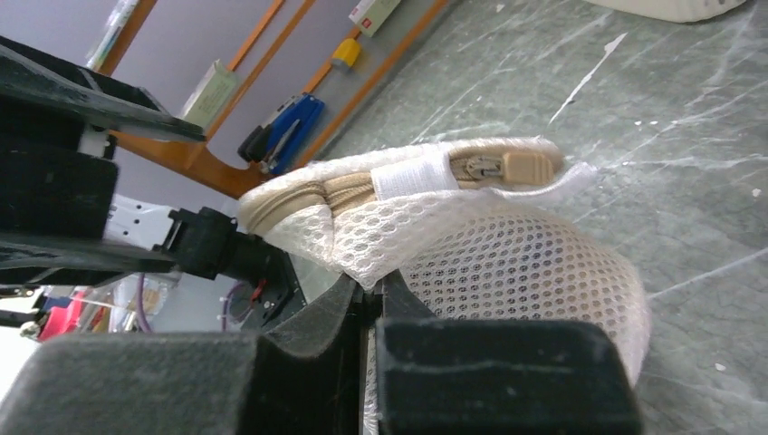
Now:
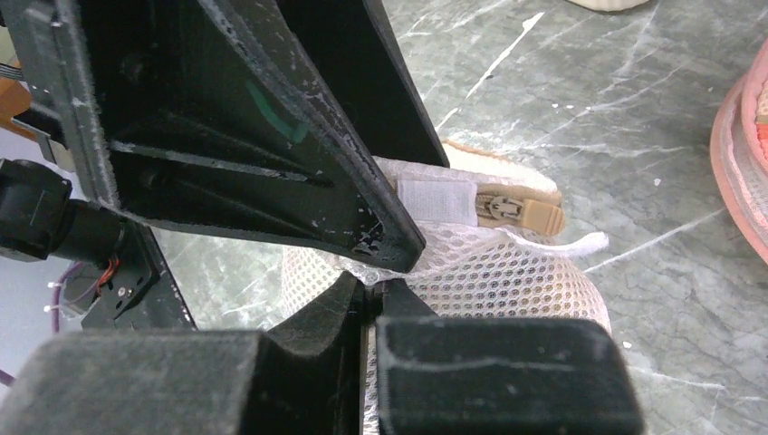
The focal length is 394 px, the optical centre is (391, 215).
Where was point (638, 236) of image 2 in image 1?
[734, 251]
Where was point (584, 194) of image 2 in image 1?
[669, 209]
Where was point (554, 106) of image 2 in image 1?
[637, 124]
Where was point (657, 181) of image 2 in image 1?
[755, 192]
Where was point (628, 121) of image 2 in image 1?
[721, 131]
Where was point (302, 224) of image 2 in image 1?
moved
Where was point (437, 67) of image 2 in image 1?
[521, 99]
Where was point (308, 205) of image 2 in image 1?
moved
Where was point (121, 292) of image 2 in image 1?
[267, 305]
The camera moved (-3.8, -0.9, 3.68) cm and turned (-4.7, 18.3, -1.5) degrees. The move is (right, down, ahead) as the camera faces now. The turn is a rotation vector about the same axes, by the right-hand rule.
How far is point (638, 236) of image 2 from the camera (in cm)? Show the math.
Same point in image 1: (734, 251)
Lens distortion: small
Corrected for the turn = (734, 251) rotated by (4.7, -18.3, 1.5) degrees = (555, 221)
Shift in x = 555 - 638 = -83 px
Pixels from centre = 555 - 391 = 164 px
Depth = (focal length · move right - pixels from centre · move ahead) / shift = (394 · (-3.8) - 164 · 3.68) / (-83) = (-1497.2 - 603.52) / (-83) = -2100.72 / (-83) = 25.3 cm
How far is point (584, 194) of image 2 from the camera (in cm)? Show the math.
Same point in image 1: (669, 209)
Lens distortion: small
Corrected for the turn = (669, 209) rotated by (4.7, -18.3, 1.5) degrees = (512, 184)
Shift in x = 512 - 584 = -72 px
Pixels from centre = 512 - 391 = 121 px
Depth = (focal length · move right - pixels from centre · move ahead) / shift = (394 · (-3.8) - 121 · 3.68) / (-72) = (-1497.2 - 445.28) / (-72) = -1942.48 / (-72) = 27.0 cm
